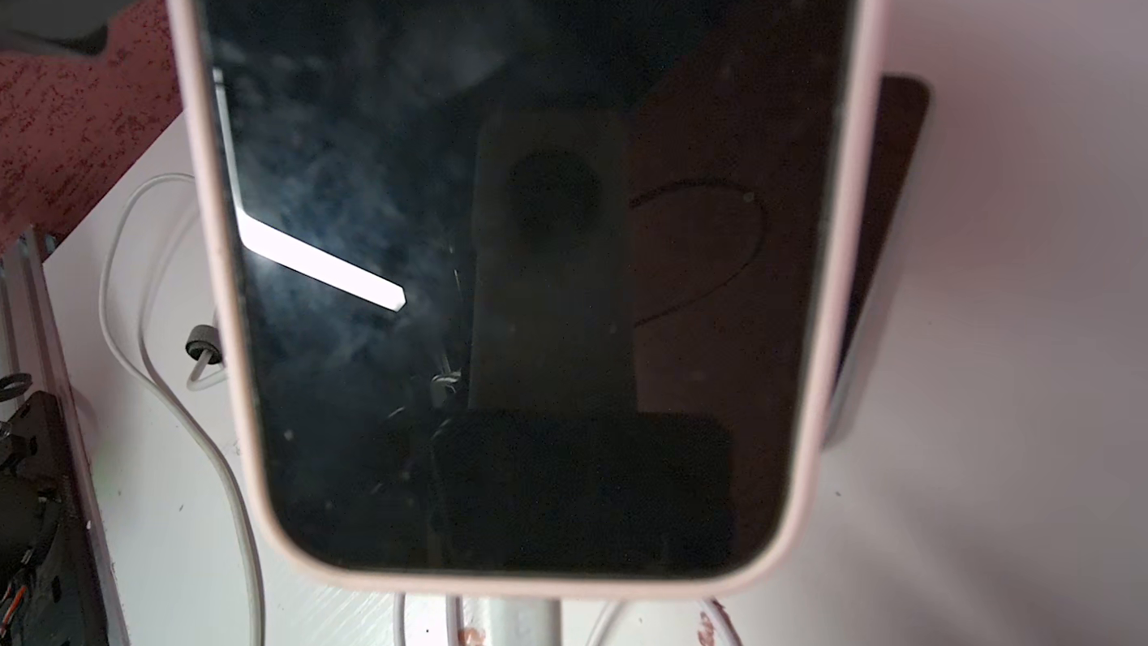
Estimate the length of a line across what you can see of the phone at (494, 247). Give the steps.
Actual span ≈ 7.2 cm
Endpoints: (208, 247), (854, 247)
Span in pixels = 854 − 208 = 646 px
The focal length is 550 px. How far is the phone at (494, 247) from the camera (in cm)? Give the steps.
Distance = focal length × actual span ÷ span in pixels = 550 × 7.2 ÷ 646 = 6.1 cm
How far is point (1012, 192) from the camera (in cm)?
19.8
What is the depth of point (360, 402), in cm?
6.7
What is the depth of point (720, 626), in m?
0.187
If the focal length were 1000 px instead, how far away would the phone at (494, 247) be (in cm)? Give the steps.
Distance = focal length × actual span ÷ span in pixels = 1000 × 7.2 ÷ 646 = 11.1 cm
